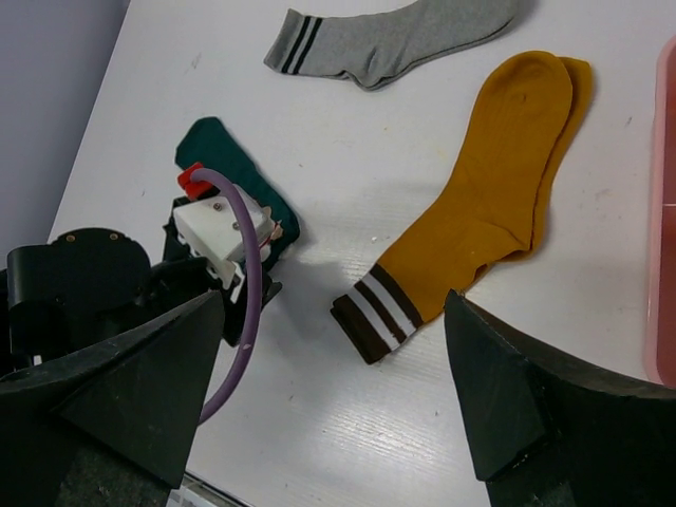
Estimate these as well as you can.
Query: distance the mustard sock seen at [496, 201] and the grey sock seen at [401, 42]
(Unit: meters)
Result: 0.213
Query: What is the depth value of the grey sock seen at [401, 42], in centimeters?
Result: 44.3
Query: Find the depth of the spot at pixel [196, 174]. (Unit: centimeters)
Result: 27.2
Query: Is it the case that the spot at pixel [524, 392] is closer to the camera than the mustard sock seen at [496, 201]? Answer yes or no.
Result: yes
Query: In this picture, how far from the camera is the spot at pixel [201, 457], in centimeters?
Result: 44.5
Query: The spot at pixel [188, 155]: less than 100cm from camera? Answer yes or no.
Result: yes
